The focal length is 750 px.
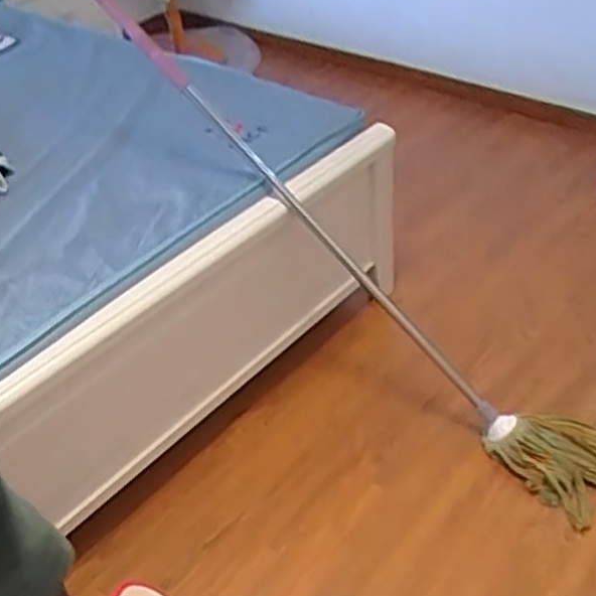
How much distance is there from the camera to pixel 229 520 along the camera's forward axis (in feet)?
5.023

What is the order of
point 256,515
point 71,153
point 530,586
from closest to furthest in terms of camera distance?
point 530,586
point 256,515
point 71,153

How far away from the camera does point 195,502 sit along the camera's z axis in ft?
5.163

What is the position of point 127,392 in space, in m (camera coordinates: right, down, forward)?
(-0.384, 0.214, 1.708)

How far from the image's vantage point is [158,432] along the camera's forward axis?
1700 millimetres

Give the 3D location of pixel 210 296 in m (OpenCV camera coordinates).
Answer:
(-0.192, -0.002, 1.680)

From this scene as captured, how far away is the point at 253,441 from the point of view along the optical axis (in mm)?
1631

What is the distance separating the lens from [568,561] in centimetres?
135.7

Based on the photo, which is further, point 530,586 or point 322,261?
point 322,261

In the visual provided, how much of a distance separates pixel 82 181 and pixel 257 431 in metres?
0.674

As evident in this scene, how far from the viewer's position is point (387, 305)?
1.643m

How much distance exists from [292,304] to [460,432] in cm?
45.2

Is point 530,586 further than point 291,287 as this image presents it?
No

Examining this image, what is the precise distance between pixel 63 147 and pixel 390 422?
103.8 cm

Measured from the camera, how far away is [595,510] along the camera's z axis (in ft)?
4.632

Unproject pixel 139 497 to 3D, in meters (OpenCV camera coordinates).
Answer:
(-0.347, 0.438, 1.639)

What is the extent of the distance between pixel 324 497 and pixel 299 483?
2.45 inches

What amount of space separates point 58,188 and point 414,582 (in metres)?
1.133

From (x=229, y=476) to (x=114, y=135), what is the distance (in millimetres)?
840

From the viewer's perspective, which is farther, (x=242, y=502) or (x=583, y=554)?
(x=242, y=502)

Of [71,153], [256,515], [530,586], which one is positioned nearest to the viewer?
[530,586]

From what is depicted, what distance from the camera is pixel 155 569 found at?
4.826ft

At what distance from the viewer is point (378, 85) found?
2.760 m
